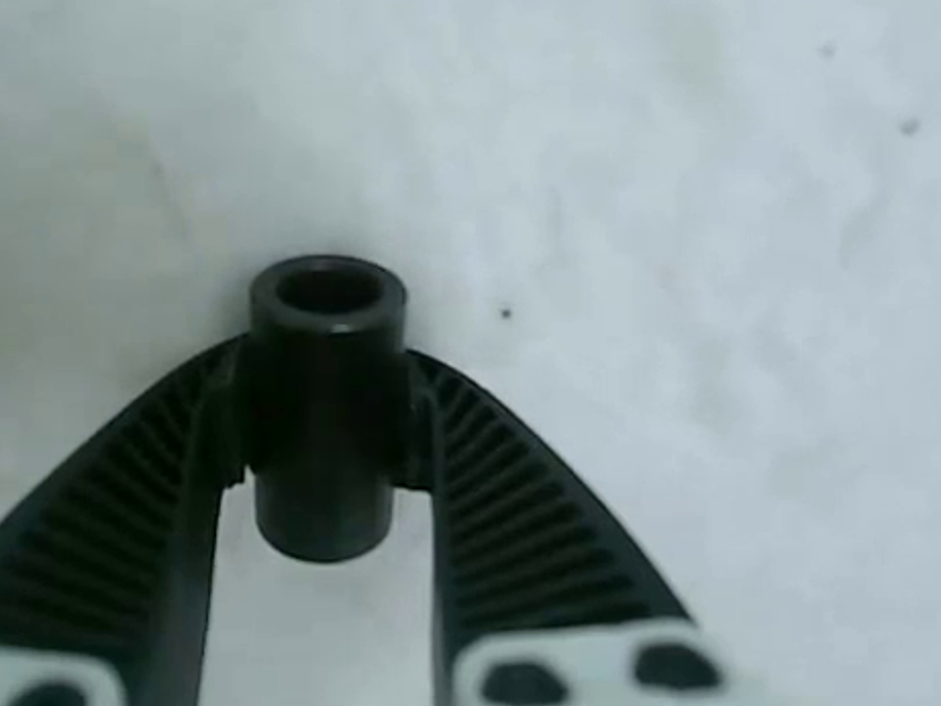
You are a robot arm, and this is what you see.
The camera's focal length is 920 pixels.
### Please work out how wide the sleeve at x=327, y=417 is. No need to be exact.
1 inch

